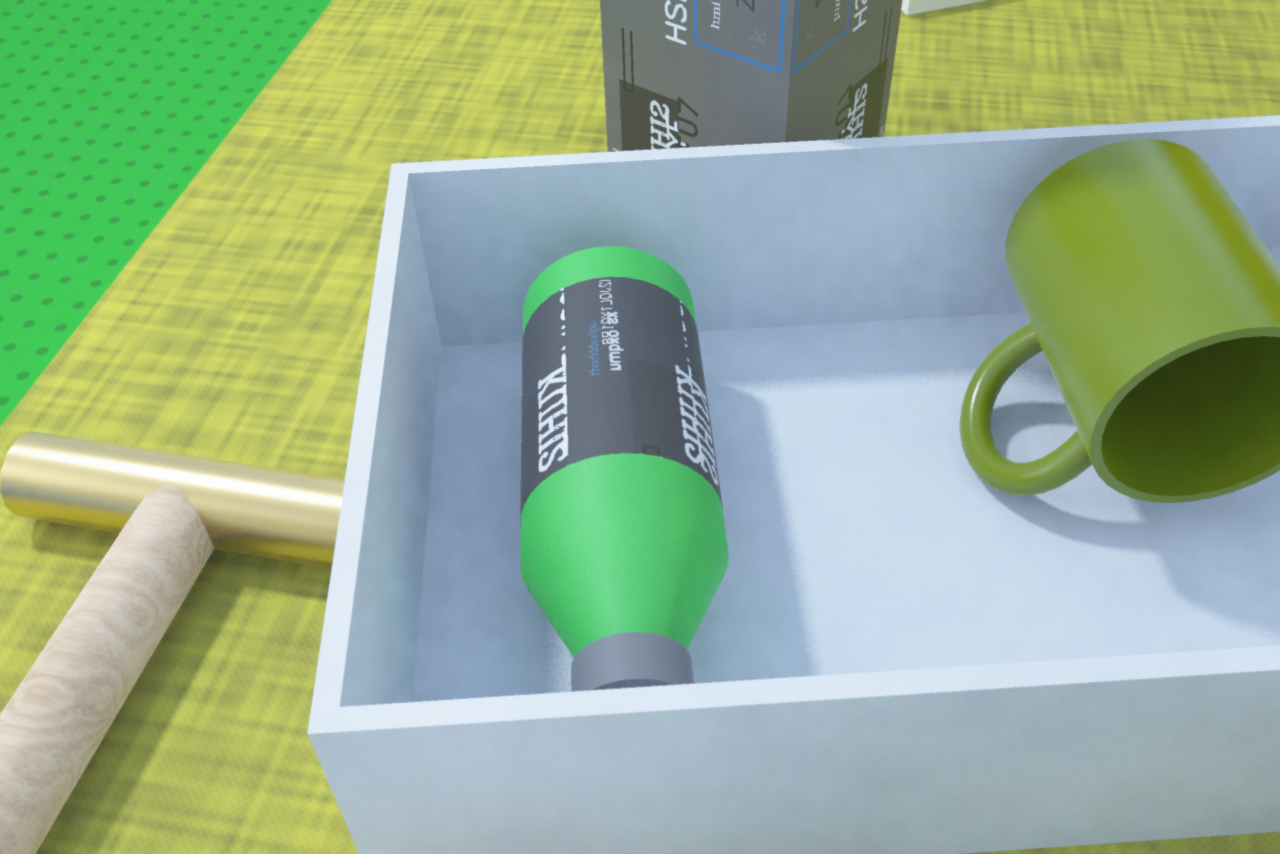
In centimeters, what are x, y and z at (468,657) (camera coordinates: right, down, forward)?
(-4.8, 6.4, 33.5)

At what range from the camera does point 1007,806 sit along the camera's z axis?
0.917 feet

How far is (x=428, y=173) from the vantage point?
0.375 metres

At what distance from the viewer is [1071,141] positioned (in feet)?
1.250

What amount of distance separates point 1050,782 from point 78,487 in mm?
278

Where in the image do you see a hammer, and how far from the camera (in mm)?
(130, 588), 329 mm

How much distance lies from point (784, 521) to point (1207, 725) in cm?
13.8

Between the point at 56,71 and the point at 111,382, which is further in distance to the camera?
the point at 56,71

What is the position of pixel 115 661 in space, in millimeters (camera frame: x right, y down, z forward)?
(-138, 62, 317)

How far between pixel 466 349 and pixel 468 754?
0.202 meters

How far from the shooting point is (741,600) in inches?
13.65

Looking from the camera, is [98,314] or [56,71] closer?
[98,314]

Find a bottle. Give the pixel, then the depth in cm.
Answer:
[618, 468], 30.8 cm

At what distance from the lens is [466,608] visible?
0.347 m

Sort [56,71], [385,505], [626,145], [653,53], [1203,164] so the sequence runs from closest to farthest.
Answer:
[385,505]
[1203,164]
[653,53]
[626,145]
[56,71]

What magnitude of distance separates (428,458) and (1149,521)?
0.221 meters

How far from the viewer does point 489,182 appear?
37.9 cm

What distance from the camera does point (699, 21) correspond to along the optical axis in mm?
381

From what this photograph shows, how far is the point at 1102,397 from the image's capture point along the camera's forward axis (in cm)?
31.6
